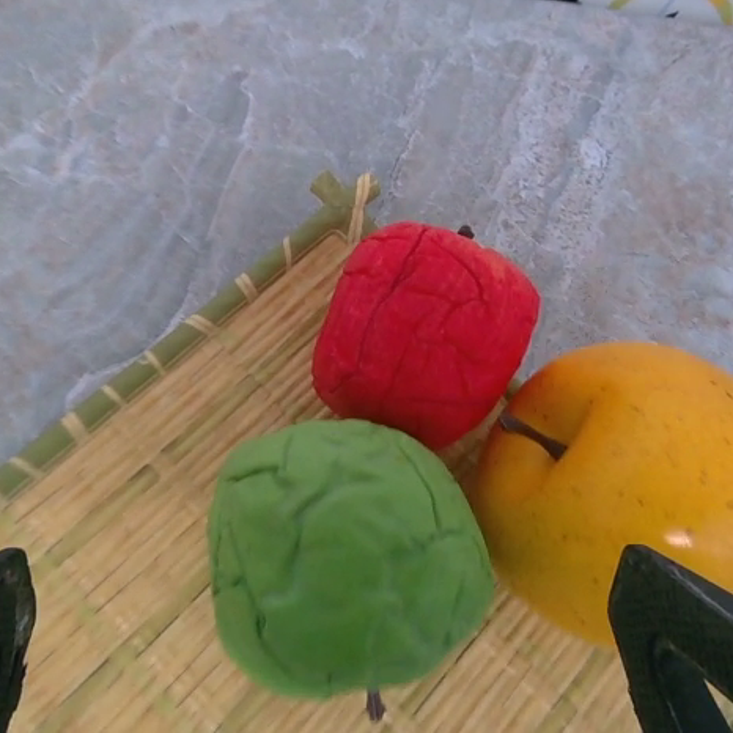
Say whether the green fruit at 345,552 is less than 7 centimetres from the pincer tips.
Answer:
Yes.
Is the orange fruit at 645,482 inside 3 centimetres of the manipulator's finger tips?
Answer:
No.
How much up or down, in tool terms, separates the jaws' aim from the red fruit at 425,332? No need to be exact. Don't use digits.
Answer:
One centimetre up.
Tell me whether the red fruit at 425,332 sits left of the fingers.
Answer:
No.
